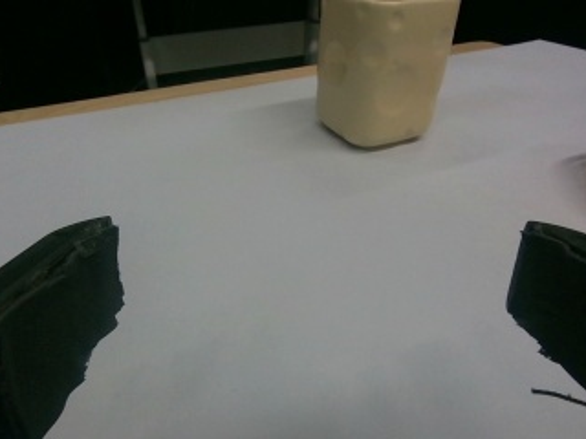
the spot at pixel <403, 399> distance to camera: 0.164 meters.
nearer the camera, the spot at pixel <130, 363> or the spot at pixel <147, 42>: The spot at pixel <130, 363>.
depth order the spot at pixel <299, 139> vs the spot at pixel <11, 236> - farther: The spot at pixel <299, 139>.
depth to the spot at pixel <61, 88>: 1.519 meters.
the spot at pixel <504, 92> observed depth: 0.450 meters.
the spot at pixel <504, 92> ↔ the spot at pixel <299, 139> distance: 0.261 meters.
